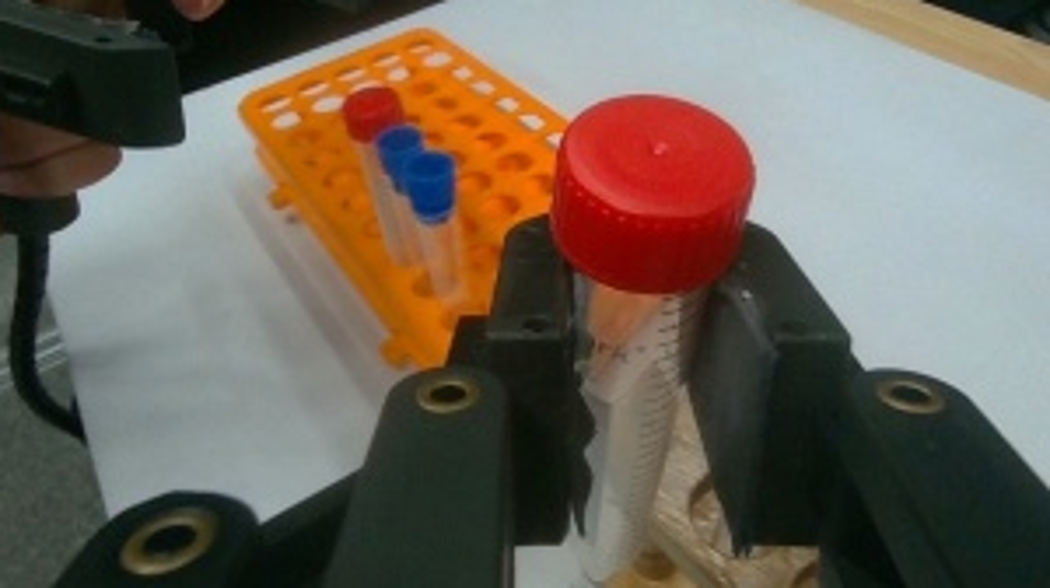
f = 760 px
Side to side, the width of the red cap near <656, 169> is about 16 millimetres.
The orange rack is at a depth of 378 millimetres.
